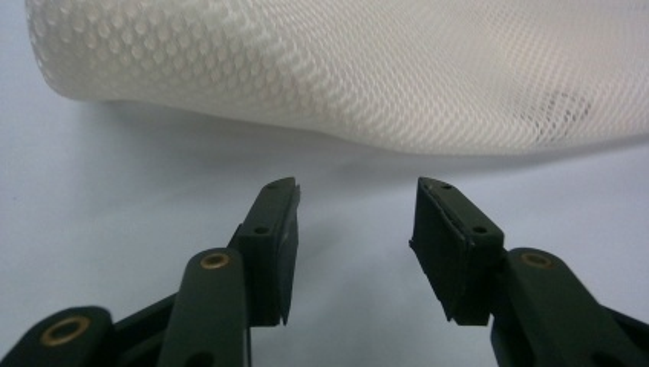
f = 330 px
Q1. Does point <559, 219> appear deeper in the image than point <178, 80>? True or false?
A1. true

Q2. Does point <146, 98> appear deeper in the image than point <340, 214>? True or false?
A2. false

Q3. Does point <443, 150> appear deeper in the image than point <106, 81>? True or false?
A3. true

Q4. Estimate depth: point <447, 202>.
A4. 8.6 centimeters

